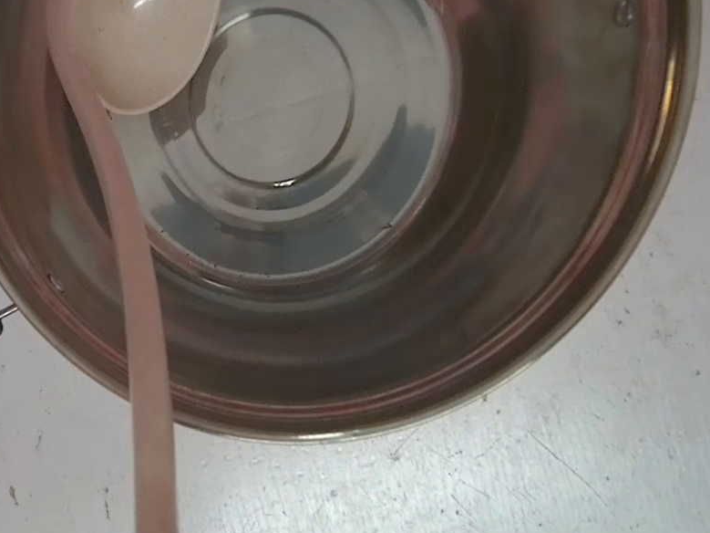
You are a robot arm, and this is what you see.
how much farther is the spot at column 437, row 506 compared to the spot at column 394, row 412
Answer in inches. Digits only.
5.2
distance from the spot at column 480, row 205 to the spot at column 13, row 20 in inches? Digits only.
8.9
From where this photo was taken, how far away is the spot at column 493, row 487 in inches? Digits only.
14.7
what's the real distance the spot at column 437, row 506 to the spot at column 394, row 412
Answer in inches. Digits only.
6.1
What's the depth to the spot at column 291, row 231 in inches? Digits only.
13.4
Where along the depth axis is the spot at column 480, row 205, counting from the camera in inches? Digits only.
12.6
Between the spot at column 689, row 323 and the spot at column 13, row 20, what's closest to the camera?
spot at column 13, row 20
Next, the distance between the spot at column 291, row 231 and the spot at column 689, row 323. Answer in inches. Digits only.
8.1
